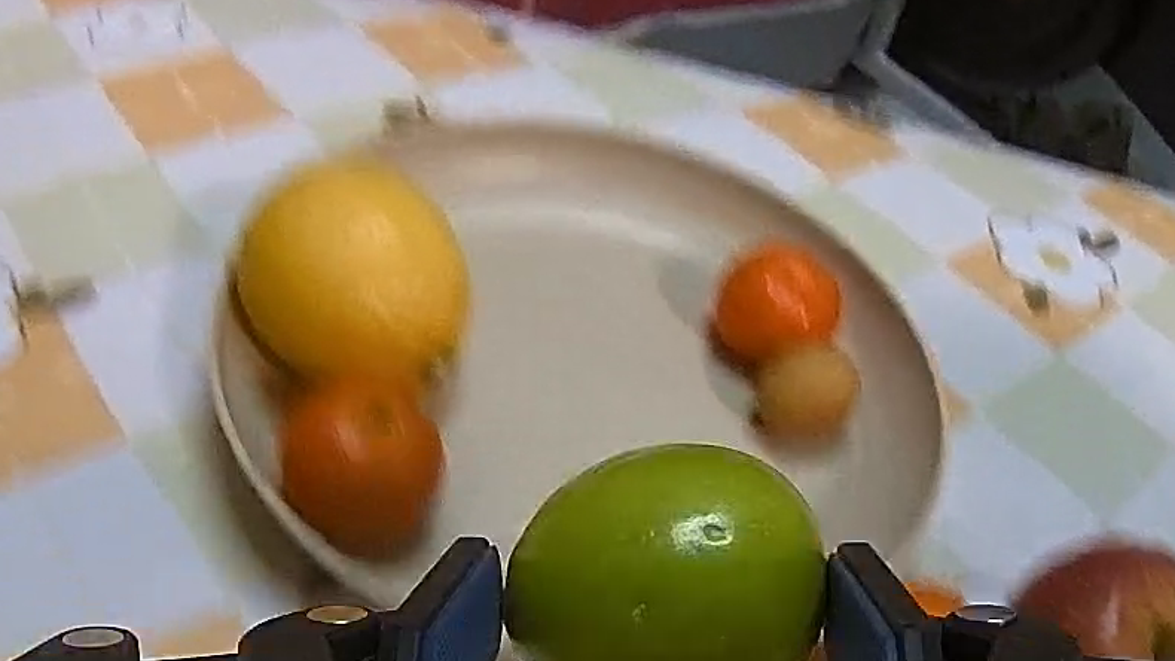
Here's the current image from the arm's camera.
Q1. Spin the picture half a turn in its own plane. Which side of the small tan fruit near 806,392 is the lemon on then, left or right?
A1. Right

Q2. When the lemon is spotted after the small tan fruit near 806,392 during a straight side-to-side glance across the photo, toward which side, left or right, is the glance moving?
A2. Left

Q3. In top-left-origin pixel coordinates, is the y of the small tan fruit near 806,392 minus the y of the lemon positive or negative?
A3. Positive

